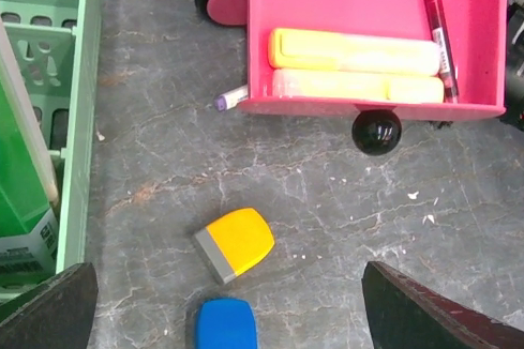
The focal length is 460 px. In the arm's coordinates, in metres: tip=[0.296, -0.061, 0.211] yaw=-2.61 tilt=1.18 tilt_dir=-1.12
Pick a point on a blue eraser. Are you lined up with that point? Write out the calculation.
Blue eraser: at (226, 324)
Where the gripper would land if it went straight down: (177, 320)
Error right in the picture ≈ 0.032 m
Error up in the picture ≈ -0.004 m
Picture right, in the arm's axes = (cos(yaw), sin(yaw)) = (cos(-2.61), sin(-2.61)) = (-0.862, -0.507)
Picture up, in the arm's axes = (-sin(yaw), cos(yaw)) = (0.507, -0.862)
Move = error right × picture right + error up × picture up = 0.032 × (-0.862, -0.507) + (-0.004) × (0.507, -0.862) = (-0.030, -0.013) m
New position = tip + move = (0.296, -0.061) + (-0.030, -0.013) = (0.266, -0.074) m
Distance to move = √((-0.030)² + (-0.013)²) = 0.033 m
Lined up (within 0.02 m)? 0.033 ≥ 0.02, so no
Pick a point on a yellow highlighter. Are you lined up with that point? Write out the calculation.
Yellow highlighter: at (312, 49)
Where the gripper would land if it went straight down: (177, 320)
Error right in the picture ≈ 0.066 m
Error up in the picture ≈ 0.152 m
Picture right, in the arm's axes = (cos(yaw), sin(yaw)) = (cos(-2.61), sin(-2.61)) = (-0.862, -0.507)
Picture up, in the arm's axes = (-sin(yaw), cos(yaw)) = (0.507, -0.862)
Move = error right × picture right + error up × picture up = 0.066 × (-0.862, -0.507) + 0.152 × (0.507, -0.862) = (0.020, -0.164) m
New position = tip + move = (0.296, -0.061) + (0.020, -0.164) = (0.316, -0.225) m
Distance to move = √(0.020² + (-0.164)²) = 0.165 m
Lined up (within 0.02 m)? 0.165 ≥ 0.02, so no
